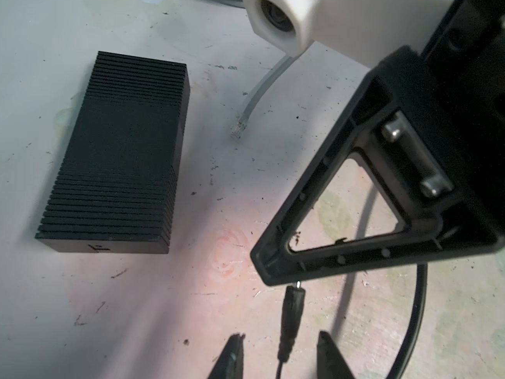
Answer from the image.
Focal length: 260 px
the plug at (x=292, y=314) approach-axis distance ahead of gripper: 0.008 m.
